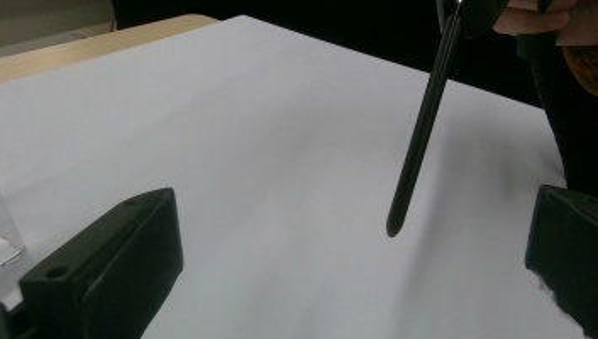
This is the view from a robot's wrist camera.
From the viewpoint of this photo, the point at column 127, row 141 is 304 mm away.
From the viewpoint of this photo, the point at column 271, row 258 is 228 mm away.
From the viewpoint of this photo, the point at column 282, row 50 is 513 mm away.
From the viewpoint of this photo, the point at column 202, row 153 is 304 mm away.
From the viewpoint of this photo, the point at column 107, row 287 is 61 mm away.
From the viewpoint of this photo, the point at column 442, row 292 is 222 mm away.
